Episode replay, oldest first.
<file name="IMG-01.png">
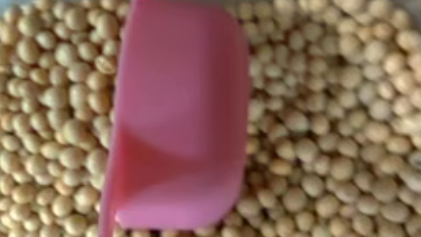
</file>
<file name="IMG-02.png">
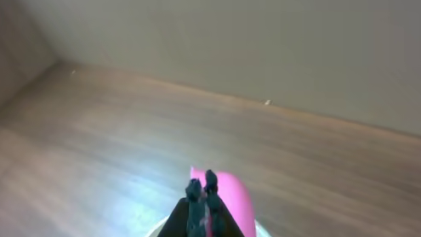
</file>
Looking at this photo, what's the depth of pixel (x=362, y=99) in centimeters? Estimated at 43.7 centimetres.
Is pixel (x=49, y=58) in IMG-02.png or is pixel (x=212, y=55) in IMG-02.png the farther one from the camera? Pixel (x=49, y=58) in IMG-02.png is deeper.
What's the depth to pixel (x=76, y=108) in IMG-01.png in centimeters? I'd say 16.6 centimetres.
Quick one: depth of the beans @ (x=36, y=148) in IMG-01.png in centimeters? It's about 16.7 centimetres away.
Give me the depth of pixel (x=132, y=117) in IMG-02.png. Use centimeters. Its depth is about 61.7 centimetres.
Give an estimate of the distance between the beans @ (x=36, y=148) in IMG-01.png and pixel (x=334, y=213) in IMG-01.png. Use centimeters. Somewhere around 9.5 centimetres.
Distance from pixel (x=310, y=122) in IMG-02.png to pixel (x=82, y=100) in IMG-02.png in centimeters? Best guess: 55.3 centimetres.
